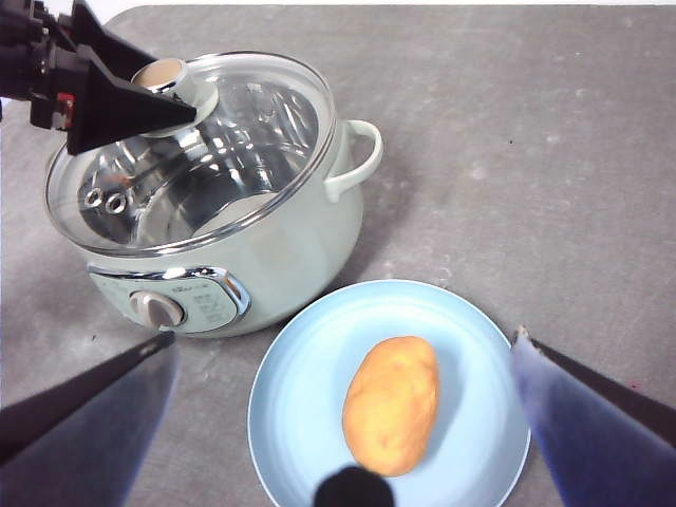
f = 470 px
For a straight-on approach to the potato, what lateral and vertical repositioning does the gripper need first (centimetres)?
right: 2.9 cm / down: 12.9 cm
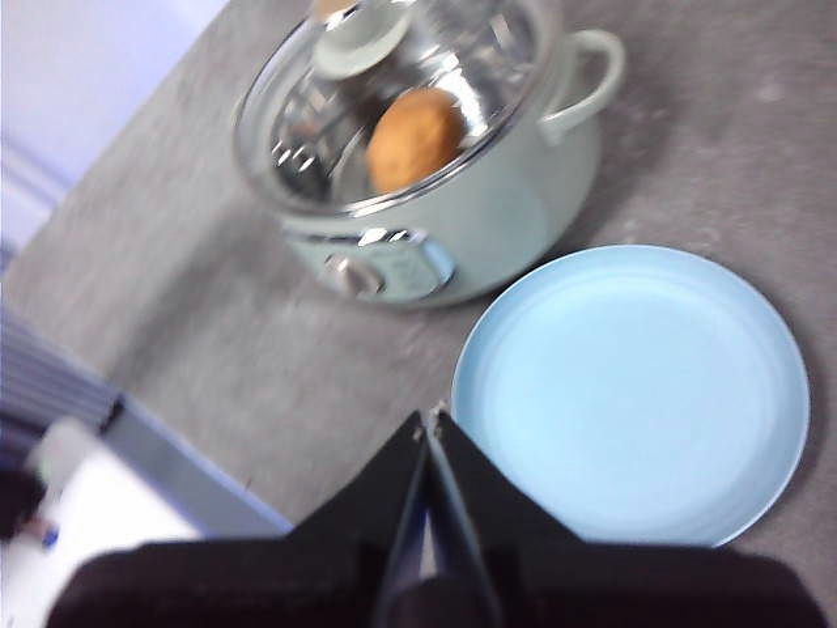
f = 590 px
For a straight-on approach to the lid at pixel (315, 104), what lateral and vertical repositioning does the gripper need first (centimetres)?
left: 9.0 cm / up: 5.7 cm
